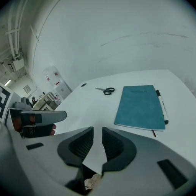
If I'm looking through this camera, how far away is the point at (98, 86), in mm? roughly 437 millimetres
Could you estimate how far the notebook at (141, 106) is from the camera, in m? roughly 0.171 metres
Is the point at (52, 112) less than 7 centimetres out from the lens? no
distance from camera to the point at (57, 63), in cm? roughly 93.3 centimetres
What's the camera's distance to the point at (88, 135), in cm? roughly 9.0 centimetres
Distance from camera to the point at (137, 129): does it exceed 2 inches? yes
